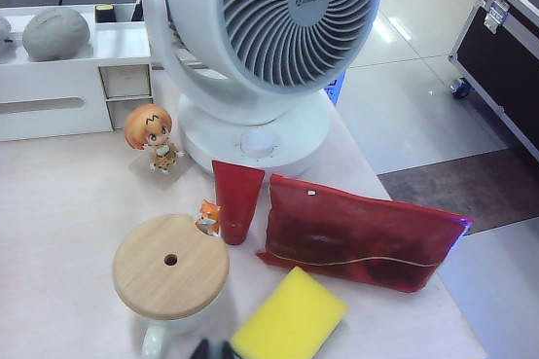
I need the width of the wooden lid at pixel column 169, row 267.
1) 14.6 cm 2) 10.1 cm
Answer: 2) 10.1 cm
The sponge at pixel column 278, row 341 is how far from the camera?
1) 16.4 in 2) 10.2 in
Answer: 1) 16.4 in
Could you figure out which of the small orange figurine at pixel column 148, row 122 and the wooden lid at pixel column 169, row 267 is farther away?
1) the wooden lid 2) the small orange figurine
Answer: 2) the small orange figurine
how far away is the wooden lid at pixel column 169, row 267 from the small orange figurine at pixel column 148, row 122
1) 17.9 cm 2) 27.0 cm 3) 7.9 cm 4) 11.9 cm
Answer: 1) 17.9 cm
